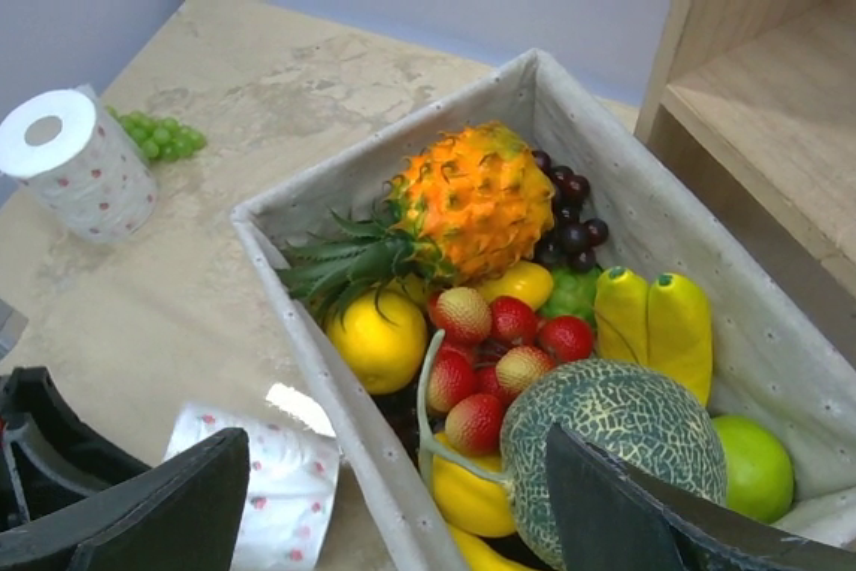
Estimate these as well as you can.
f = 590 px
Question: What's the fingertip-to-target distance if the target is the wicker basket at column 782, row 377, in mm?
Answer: 284 mm

